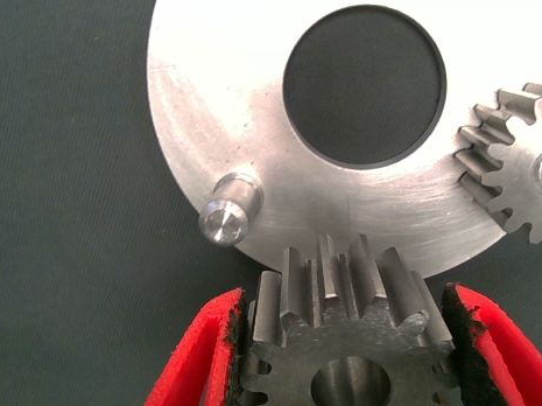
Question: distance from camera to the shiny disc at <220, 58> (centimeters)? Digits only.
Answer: 13.5

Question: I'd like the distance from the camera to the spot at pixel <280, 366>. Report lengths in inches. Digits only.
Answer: 3.3

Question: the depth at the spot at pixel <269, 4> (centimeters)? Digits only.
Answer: 12.8

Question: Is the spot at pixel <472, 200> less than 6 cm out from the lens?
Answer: No.

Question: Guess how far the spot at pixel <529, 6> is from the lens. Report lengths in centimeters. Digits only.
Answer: 12.0

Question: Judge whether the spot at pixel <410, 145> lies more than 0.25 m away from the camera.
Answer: No.

